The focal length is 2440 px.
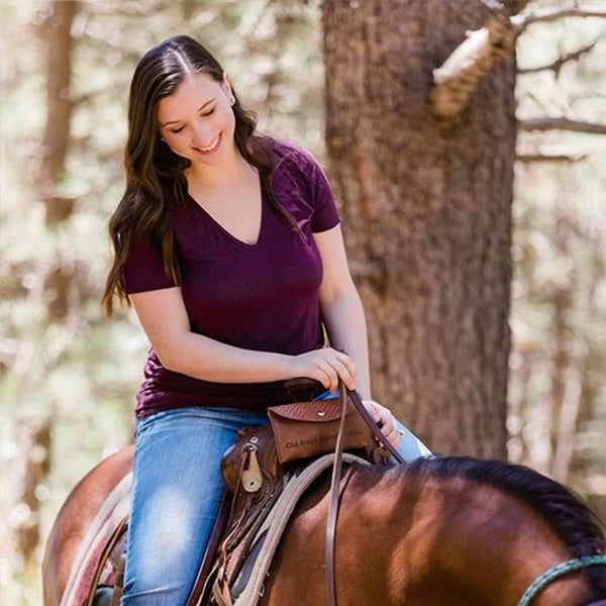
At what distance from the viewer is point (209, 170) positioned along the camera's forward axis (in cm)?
735

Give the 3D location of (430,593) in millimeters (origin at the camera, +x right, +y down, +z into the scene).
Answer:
(292, 664, 5574)

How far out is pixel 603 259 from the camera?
3456 centimetres

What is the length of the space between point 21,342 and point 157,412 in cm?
1428

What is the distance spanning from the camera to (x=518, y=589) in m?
5.16

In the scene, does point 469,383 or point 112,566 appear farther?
point 469,383

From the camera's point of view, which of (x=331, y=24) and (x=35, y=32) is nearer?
(x=331, y=24)

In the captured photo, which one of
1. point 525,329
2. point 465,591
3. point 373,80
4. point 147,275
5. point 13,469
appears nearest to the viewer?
point 465,591

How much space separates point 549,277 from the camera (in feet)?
111

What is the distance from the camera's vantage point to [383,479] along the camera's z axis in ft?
20.5

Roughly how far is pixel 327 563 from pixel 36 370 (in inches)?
558

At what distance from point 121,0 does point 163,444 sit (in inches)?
550

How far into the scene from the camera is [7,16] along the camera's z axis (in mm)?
20125

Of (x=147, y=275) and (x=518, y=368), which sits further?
(x=518, y=368)

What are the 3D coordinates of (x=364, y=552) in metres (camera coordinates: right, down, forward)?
(0.15, 0.61, 5.95)

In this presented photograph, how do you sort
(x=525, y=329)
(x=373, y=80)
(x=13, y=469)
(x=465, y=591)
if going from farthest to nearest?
(x=525, y=329) > (x=13, y=469) > (x=373, y=80) > (x=465, y=591)

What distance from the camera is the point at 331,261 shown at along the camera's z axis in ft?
25.5

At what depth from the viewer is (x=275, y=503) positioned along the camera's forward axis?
6.44m

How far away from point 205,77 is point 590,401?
1277 inches

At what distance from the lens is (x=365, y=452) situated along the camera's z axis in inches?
269

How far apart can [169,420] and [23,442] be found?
13.6m

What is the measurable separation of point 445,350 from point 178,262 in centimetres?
449

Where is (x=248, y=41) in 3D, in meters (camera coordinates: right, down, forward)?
(-0.40, -1.94, 18.11)
